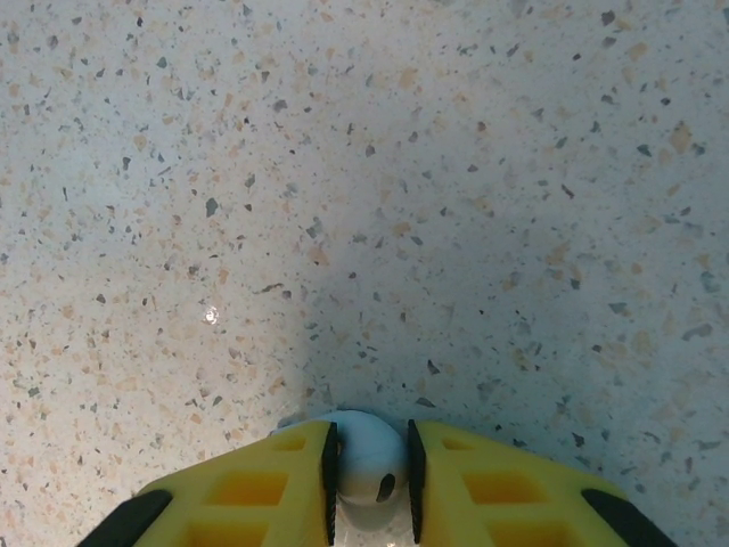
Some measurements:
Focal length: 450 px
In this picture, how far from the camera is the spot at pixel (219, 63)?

11 cm

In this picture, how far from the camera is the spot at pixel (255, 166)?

10 cm

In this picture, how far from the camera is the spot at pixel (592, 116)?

8 cm

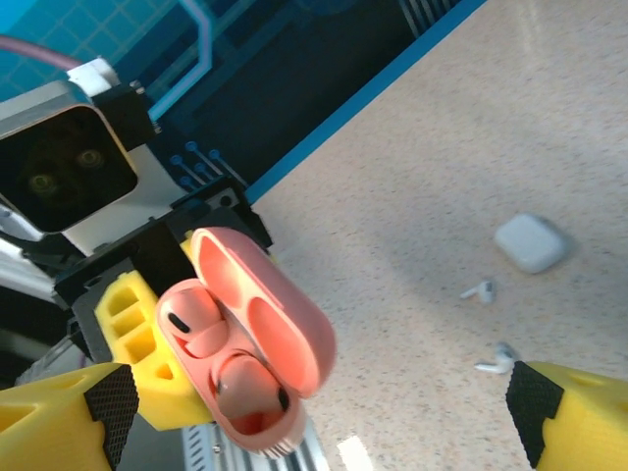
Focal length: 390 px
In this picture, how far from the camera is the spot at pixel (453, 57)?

61 cm

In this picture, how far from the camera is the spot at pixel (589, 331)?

30 cm

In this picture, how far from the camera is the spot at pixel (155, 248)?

17 cm

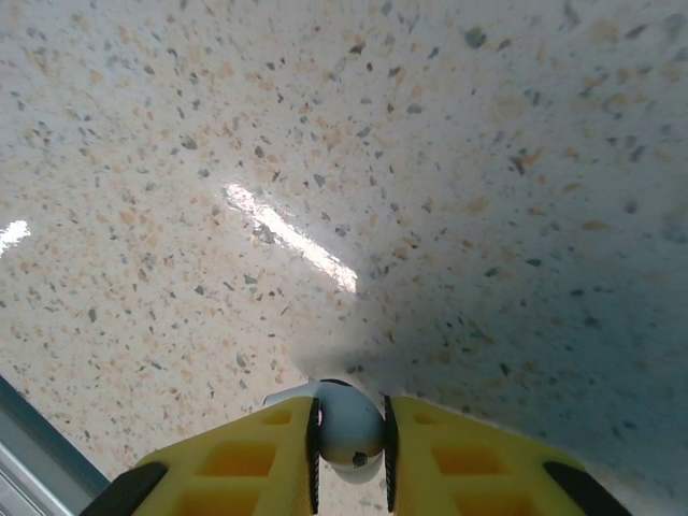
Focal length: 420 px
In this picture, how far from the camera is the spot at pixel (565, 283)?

8 cm

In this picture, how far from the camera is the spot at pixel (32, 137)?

13 cm

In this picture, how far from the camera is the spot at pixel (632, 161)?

7 cm

